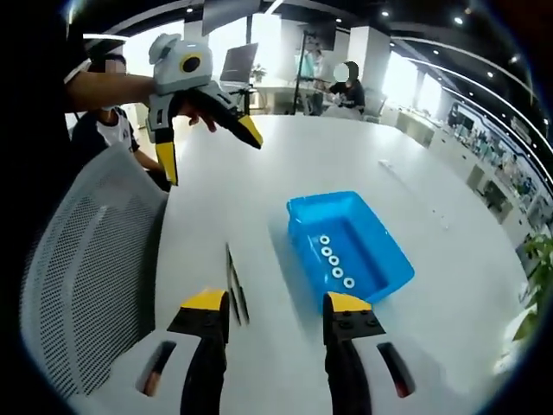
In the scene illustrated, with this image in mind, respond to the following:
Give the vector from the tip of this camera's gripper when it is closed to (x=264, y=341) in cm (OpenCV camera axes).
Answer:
(-1.9, 8.1, 3.7)

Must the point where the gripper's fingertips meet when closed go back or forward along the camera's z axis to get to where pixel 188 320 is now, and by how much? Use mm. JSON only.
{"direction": "back", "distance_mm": 56}

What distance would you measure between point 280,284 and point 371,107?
2.46 meters

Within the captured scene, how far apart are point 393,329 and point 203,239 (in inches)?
11.81

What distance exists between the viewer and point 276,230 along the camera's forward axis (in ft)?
0.92

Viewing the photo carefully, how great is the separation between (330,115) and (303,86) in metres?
0.54

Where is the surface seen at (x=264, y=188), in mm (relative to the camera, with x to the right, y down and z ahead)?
(-27, -46, 354)

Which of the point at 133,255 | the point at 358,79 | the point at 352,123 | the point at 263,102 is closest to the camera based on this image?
the point at 133,255

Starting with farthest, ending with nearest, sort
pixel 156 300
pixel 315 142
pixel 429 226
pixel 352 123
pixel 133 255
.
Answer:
pixel 352 123 > pixel 315 142 > pixel 429 226 > pixel 133 255 > pixel 156 300

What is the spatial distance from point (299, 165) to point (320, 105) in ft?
7.59

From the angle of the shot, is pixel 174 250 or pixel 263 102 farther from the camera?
pixel 263 102

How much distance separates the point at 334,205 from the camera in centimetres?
27.7

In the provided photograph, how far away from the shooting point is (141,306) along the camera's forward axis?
0.571ft

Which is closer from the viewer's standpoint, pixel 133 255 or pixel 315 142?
pixel 133 255

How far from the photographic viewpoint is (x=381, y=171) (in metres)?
0.45

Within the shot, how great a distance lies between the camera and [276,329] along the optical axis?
6.86 inches

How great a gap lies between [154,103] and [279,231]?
0.851 ft

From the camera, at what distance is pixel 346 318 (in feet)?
0.25

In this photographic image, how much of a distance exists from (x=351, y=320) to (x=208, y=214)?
0.27m

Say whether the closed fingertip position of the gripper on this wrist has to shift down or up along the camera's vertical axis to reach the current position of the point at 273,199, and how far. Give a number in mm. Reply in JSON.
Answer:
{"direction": "up", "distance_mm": 84}

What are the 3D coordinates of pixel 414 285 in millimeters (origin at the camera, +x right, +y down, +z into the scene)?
(213, 116, 210)

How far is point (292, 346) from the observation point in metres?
0.16

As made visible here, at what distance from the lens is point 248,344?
0.16 m

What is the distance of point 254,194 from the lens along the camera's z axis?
33.9 centimetres

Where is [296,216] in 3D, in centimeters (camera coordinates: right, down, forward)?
(2.3, 0.7, 23.3)

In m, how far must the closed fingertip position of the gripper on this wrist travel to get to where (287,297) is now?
0.09

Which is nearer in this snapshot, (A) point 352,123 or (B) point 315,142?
(B) point 315,142
